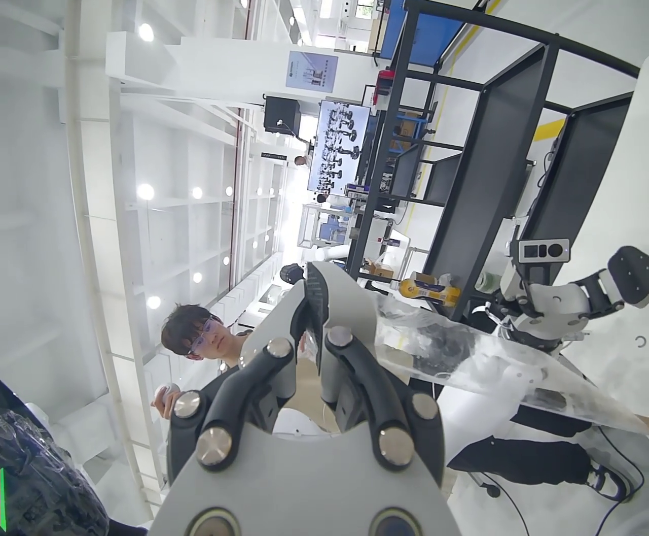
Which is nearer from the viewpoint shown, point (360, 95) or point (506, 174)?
point (506, 174)

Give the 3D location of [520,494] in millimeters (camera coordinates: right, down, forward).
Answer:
(926, 995, 1029)

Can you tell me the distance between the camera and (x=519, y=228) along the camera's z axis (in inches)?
52.55

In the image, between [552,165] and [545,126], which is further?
[545,126]

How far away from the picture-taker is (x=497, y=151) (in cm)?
65.4

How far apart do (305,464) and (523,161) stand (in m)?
0.784

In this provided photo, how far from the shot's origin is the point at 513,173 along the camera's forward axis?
1.892 ft

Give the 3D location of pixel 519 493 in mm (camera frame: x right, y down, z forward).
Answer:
(926, 996, 1036)

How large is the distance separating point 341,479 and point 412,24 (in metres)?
0.785

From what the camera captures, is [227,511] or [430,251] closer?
[227,511]

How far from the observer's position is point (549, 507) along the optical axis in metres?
0.866

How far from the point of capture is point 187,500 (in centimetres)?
6.2

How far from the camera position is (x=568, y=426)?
0.764 m

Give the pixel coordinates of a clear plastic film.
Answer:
(481, 355)

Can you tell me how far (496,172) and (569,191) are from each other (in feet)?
1.249

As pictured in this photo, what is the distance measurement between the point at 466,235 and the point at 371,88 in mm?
3205

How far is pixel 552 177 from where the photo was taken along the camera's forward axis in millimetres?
837

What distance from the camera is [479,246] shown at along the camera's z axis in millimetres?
645
